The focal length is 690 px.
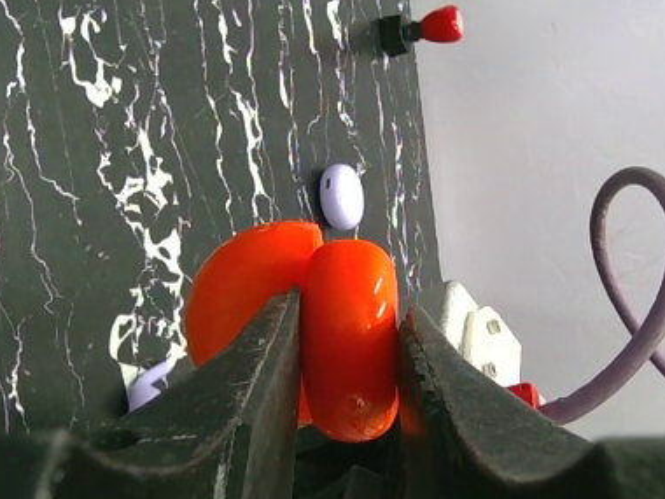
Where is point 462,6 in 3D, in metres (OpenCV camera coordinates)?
(0.154, -0.287, 0.793)

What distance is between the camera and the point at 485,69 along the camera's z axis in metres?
0.788

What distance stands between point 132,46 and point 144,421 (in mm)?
281

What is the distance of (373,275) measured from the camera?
14.0 centimetres

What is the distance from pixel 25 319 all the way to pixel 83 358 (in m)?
0.033

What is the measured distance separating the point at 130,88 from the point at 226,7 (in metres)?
0.115

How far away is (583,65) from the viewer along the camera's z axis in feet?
2.444

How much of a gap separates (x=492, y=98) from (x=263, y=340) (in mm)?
728

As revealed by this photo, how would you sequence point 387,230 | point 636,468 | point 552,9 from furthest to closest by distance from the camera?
point 552,9
point 387,230
point 636,468

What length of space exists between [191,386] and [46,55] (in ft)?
0.750

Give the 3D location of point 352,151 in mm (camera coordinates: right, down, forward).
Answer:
(17, -83, 576)

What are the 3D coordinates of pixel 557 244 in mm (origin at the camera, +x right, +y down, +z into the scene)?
(256, -6, 773)

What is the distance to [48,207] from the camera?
0.895 ft

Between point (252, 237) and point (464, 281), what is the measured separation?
0.687 m

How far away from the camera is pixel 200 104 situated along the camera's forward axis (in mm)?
375

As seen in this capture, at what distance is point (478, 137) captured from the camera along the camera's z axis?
2.617ft

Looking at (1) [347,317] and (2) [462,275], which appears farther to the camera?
(2) [462,275]

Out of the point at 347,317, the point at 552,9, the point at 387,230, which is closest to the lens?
the point at 347,317

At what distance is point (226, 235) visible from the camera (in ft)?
1.275

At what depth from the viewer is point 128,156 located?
0.318 metres

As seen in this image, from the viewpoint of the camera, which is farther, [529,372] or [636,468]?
[529,372]

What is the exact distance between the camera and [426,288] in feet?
2.409
